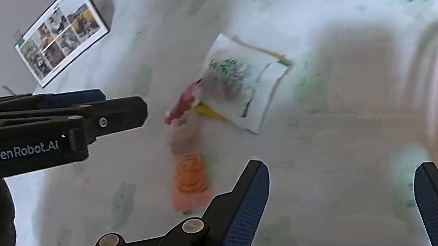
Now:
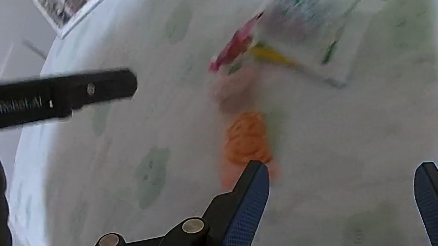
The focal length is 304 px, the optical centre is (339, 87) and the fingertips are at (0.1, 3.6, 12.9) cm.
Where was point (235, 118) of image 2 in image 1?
[181, 159]
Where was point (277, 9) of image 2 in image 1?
[211, 76]
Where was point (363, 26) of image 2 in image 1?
[269, 87]
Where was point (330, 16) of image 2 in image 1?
[247, 81]
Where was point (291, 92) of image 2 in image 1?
[221, 138]
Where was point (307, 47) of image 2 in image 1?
[232, 104]
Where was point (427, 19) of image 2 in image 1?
[324, 77]
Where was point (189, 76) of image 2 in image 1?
[149, 127]
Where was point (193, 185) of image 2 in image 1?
[153, 210]
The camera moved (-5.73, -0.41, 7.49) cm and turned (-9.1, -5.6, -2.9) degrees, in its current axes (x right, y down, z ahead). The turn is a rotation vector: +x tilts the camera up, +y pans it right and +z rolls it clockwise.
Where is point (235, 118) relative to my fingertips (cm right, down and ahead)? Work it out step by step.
In image 1: (181, 159)
Lens distortion: too large to triangulate
Depth ≈ 23.9 cm
Right of the camera ≈ -8.6 cm
Down from the camera ≈ 2.5 cm
Offset = (right, down, depth) - fingertips = (-8.6, 2.5, 23.9) - (0.1, 3.6, 12.9) = (-8.7, -1.1, 11.0) cm
Is that point where the fingertips would close? no
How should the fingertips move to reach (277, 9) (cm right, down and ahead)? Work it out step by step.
In image 1: (211, 76)
Lens distortion: too large to triangulate
Depth ≈ 24.3 cm
Right of the camera ≈ -5.2 cm
Down from the camera ≈ -6.5 cm
Offset = (right, down, depth) - fingertips = (-5.2, -6.5, 24.3) - (0.1, 3.6, 12.9) = (-5.3, -10.1, 11.4) cm
Is that point where the fingertips would close? no
